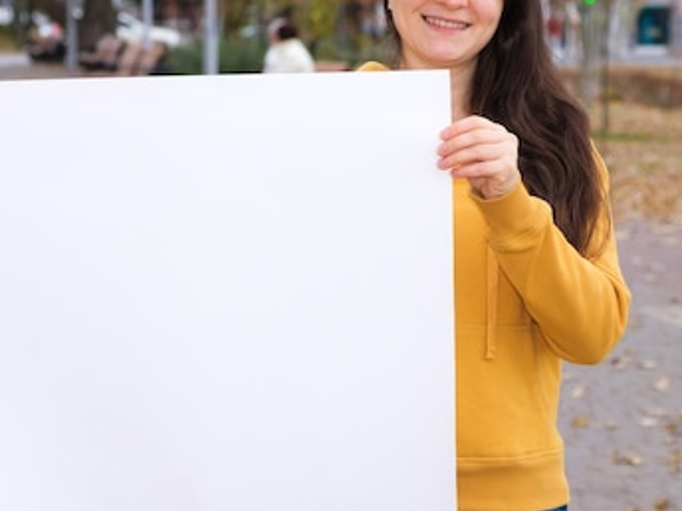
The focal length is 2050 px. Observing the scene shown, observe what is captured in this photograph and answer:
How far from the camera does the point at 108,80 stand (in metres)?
2.55

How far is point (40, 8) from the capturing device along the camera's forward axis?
54.7m

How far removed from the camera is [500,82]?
116 inches

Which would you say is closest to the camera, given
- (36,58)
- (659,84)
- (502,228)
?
(502,228)

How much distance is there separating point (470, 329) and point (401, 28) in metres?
0.45

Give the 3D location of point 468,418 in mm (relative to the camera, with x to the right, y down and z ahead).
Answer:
(175, 224, 2810)

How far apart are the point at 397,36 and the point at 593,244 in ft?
1.42

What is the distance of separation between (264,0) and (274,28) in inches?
1501

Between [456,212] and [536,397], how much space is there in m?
0.28

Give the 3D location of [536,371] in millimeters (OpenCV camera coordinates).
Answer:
(272, 162, 2856)

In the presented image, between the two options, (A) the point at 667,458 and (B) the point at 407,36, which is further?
(A) the point at 667,458

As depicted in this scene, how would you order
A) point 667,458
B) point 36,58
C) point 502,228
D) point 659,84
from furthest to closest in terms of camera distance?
point 36,58 → point 659,84 → point 667,458 → point 502,228

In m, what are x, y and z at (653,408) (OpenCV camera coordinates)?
(1.44, 0.71, 9.44)

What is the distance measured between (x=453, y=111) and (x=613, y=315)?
0.41 metres

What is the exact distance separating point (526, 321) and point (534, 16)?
17.7 inches

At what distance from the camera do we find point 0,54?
6749cm

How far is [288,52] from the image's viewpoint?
59.7ft

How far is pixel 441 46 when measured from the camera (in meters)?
2.88

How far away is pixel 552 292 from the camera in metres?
2.68

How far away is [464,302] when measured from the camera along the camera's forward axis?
2816 mm

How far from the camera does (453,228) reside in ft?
9.00

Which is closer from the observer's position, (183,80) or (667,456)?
(183,80)

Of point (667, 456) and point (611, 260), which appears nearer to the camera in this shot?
point (611, 260)
